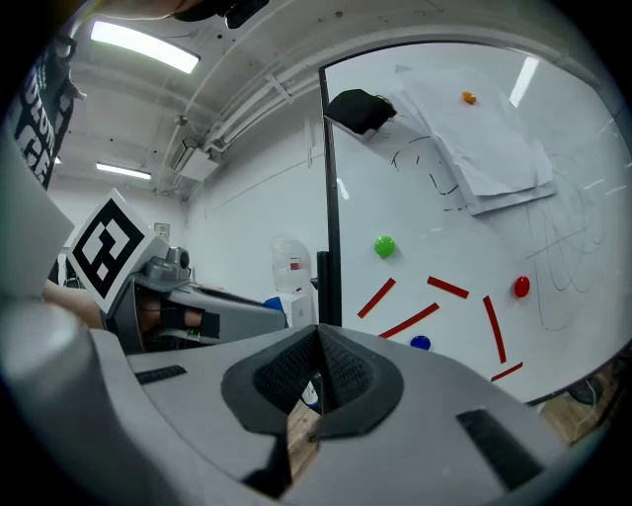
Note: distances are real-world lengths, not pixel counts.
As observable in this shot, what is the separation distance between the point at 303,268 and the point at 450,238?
3.911ft

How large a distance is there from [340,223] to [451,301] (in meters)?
0.208

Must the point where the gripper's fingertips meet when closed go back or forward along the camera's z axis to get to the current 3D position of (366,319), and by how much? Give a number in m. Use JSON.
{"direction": "forward", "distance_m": 0.112}

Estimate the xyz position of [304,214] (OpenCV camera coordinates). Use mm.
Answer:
(-127, -362, 1415)

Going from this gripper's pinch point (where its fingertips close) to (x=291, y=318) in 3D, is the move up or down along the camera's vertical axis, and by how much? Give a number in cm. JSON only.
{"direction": "down", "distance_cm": 46.0}

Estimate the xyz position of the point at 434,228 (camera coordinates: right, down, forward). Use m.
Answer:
(0.163, -0.033, 0.176)

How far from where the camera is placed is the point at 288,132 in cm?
158.6

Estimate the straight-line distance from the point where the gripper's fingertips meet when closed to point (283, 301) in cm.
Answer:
108.6

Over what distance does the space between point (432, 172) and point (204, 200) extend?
3949 millimetres

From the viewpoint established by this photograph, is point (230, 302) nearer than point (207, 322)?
No

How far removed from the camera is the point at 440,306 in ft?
0.547

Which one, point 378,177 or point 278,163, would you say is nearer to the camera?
point 378,177

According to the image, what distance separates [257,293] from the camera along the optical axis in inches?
68.24

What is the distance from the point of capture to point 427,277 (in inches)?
7.07

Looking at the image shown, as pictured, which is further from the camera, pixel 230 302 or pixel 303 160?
pixel 303 160

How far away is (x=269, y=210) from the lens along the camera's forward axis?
5.488 ft

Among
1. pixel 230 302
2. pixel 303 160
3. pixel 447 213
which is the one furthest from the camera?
pixel 303 160

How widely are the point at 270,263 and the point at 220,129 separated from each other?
194.8 centimetres

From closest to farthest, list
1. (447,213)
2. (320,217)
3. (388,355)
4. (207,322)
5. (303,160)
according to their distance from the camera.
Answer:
(388,355)
(207,322)
(447,213)
(320,217)
(303,160)

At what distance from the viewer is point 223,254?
2.214 meters

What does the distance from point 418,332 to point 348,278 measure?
0.137m

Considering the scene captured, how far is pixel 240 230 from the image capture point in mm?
1969

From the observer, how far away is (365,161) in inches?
8.92

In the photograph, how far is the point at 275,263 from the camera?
123.8cm

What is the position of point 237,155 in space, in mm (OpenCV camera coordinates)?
(-1415, -1705, 2171)

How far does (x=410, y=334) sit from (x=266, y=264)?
164.7cm

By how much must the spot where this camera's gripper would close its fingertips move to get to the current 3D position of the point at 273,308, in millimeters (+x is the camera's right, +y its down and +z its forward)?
(-38, 4, 35)
